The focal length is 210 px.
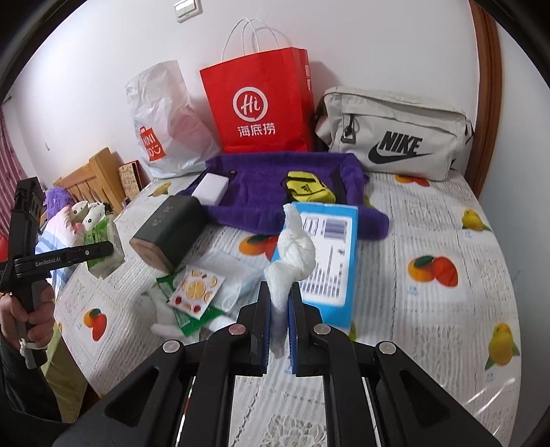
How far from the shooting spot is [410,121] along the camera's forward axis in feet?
1.057

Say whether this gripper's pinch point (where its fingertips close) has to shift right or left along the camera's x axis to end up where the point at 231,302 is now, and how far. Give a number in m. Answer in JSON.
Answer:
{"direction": "left", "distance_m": 0.057}

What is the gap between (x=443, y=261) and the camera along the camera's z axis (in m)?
0.236

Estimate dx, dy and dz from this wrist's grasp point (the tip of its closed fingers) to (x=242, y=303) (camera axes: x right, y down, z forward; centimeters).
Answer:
(-4.7, 5.1, 12.1)

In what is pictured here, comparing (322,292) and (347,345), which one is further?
(322,292)

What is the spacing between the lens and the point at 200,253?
32.4 cm

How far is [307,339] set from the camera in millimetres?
71

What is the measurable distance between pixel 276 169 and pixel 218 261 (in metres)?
0.263

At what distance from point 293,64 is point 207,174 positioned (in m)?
0.290

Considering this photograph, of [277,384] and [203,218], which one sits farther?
[203,218]

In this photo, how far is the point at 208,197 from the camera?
369mm

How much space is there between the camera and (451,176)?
0.381 metres

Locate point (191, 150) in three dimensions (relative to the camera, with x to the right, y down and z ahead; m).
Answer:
(-0.225, -0.213, 0.483)

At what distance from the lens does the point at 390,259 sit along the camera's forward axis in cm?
26.1

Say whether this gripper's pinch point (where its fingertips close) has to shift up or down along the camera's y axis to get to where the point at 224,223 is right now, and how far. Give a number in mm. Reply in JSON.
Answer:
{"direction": "up", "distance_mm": 53}

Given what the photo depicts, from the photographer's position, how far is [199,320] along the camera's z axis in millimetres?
218

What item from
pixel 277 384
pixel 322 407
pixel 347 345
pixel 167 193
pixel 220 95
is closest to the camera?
pixel 347 345

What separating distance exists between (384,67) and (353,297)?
1.732 feet

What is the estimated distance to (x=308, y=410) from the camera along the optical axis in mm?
150

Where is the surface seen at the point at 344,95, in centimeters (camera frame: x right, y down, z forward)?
(13.3, -28.2, 35.4)

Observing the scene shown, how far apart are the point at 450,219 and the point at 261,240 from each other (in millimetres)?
337

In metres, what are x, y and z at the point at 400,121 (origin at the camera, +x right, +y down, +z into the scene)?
(0.242, -0.223, 0.330)

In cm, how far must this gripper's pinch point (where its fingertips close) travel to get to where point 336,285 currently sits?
7.9

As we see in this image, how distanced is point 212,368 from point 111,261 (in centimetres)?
24.1

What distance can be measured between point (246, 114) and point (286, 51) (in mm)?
174

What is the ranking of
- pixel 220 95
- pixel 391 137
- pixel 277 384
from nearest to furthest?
pixel 277 384
pixel 391 137
pixel 220 95

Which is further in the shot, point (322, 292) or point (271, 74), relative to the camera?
point (271, 74)
